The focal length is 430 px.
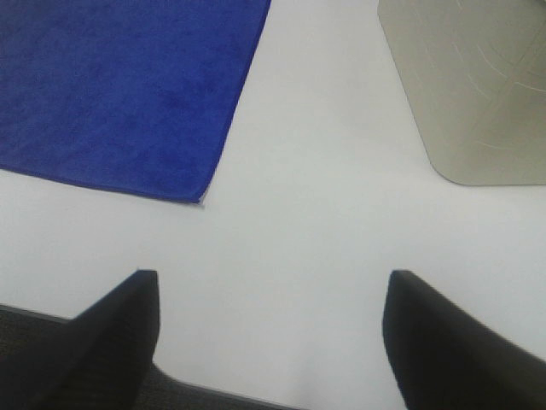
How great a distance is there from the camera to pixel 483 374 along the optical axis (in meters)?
0.075

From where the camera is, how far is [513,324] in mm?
328

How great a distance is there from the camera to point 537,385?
66 mm

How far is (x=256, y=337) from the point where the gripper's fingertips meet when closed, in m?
0.216

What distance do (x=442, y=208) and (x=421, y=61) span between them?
142 millimetres

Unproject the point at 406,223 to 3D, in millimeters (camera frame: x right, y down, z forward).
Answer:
(118, 29, 378)

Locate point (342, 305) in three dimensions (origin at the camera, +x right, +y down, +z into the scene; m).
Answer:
(0.054, 0.090, 0.336)

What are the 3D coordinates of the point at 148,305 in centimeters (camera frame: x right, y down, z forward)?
(-3.1, 2.9, 10.7)

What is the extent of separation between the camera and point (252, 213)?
0.383 meters

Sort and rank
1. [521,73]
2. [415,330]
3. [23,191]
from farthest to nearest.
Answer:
[23,191] > [521,73] > [415,330]

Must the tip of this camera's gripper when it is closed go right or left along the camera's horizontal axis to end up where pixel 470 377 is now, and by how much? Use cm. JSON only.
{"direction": "right", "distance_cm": 3.6}

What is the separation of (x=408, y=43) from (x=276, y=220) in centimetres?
23.1

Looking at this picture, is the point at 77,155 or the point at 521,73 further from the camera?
the point at 77,155

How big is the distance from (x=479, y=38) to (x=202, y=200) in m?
0.254

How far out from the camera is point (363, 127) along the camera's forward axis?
441mm

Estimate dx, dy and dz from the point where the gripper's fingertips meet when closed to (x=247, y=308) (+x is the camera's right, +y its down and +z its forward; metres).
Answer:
(-0.020, 0.061, 0.213)

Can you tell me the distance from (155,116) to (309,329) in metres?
0.256

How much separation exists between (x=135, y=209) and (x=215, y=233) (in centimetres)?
7.8

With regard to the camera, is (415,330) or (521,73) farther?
(521,73)

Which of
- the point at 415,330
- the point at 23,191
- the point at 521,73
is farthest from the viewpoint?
the point at 23,191

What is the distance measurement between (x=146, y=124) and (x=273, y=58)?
0.171 m

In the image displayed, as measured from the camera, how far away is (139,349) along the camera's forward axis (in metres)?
0.103

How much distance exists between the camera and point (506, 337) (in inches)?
12.19

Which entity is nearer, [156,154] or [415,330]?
[415,330]

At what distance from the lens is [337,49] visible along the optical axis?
1.678 feet

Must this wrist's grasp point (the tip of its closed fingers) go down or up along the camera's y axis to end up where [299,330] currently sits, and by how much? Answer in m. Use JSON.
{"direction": "down", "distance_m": 0.075}

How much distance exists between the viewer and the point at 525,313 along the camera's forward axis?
1.092ft
